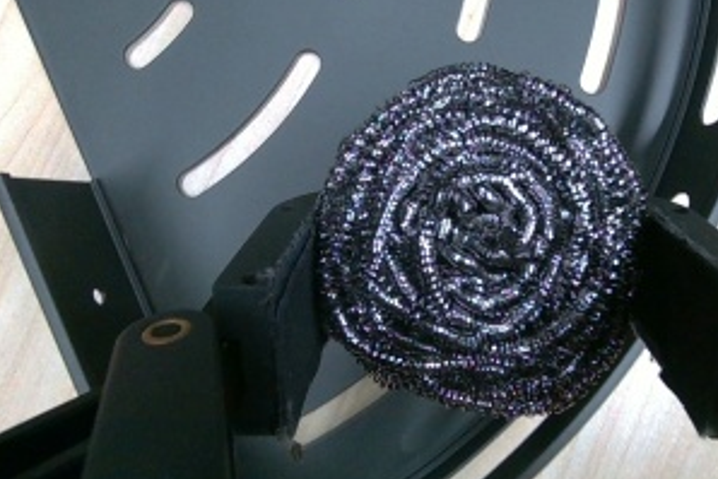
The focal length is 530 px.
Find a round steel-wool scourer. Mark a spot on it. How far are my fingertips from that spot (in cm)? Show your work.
Where the fingertips would meet: pixel (476, 232), depth ≈ 11.4 cm
Round steel-wool scourer: pixel (483, 205), depth ≈ 8.3 cm
Ahead = object depth - fingertip depth = 8.3 - 11.4 = -3.1 cm
Right of the fingertips ≈ -0.1 cm
Down from the fingertips ≈ -0.6 cm
Distance = sqrt(ahead^2 + right^2 + down^2) = sqrt((-3.1)^2 + (-0.1)^2 + (-0.6)^2) = 3.2 cm
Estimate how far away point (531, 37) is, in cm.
15.9
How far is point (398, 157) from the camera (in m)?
0.085
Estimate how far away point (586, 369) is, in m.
0.086
